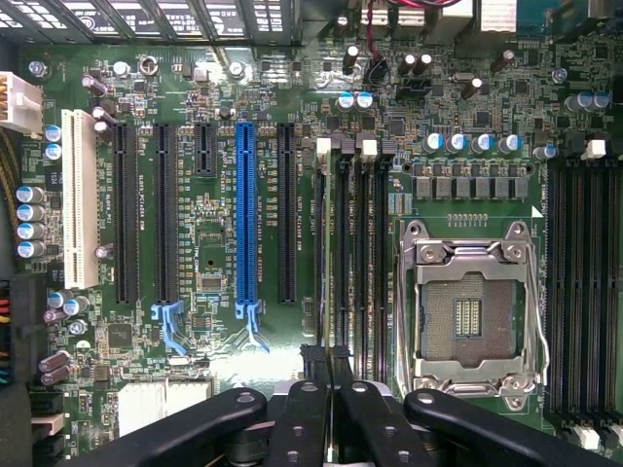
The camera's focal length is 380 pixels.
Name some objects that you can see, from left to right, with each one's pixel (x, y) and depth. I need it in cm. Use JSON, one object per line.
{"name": "cylindrical capacitor", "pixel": [25, 194], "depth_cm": 18.9}
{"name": "cylindrical capacitor", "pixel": [25, 231], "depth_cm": 18.9}
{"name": "cylindrical capacitor", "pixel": [25, 212], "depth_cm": 18.8}
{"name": "cylindrical capacitor", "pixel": [34, 248], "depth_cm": 19.0}
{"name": "cylindrical capacitor", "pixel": [53, 377], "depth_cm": 19.0}
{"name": "cylindrical capacitor", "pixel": [60, 358], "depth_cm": 19.5}
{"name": "cylindrical capacitor", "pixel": [76, 305], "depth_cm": 19.2}
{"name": "white PCI slot", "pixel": [79, 136], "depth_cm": 18.4}
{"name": "cylindrical capacitor", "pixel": [94, 87], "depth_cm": 18.7}
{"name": "black PCIe slot", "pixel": [124, 147], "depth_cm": 19.2}
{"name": "black PCIe slot", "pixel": [165, 253], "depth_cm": 19.8}
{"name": "black RAM slot", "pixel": [205, 153], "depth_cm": 19.2}
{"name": "black PCIe slot", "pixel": [286, 155], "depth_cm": 19.8}
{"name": "cylindrical capacitor", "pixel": [408, 61], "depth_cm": 19.0}
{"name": "cylindrical capacitor", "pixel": [433, 142], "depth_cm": 19.6}
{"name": "cylindrical capacitor", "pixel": [470, 89], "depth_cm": 19.7}
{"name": "cylindrical capacitor", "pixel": [483, 143], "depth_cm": 19.7}
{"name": "cylindrical capacitor", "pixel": [507, 56], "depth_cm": 19.2}
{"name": "cylindrical capacitor", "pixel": [509, 144], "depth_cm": 19.8}
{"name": "cylindrical capacitor", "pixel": [581, 101], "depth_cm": 20.1}

